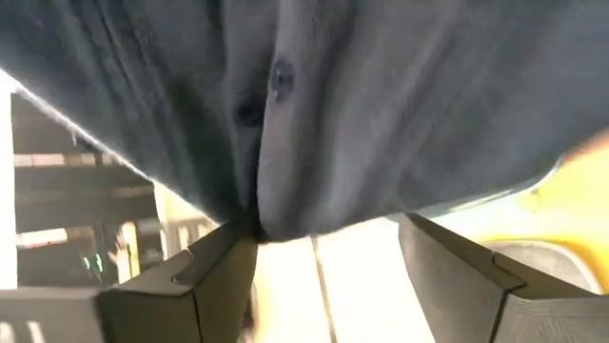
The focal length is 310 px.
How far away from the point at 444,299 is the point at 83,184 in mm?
2931

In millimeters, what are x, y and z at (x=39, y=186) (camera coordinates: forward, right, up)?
(2262, -1980, -89)

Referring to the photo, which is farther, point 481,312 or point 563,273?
point 563,273

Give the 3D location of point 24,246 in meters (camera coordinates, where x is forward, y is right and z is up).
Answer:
(2.164, -2.001, -0.510)

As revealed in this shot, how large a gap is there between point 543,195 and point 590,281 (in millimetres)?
82

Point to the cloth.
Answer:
(382, 113)

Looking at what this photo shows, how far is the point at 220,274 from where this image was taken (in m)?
0.069

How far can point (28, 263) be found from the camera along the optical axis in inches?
85.10

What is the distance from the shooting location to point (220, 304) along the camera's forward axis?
7.0 centimetres

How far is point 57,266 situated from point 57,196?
512mm

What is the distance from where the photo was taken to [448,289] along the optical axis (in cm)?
7.8

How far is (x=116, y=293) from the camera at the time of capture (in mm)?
36

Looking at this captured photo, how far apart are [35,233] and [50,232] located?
0.279 ft

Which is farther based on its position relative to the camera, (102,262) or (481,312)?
(102,262)

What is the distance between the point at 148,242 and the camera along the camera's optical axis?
253.9 cm

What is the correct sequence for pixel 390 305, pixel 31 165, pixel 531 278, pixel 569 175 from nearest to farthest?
pixel 531 278
pixel 569 175
pixel 390 305
pixel 31 165

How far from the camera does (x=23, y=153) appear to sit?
2.255 m

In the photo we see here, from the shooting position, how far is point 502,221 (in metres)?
0.334
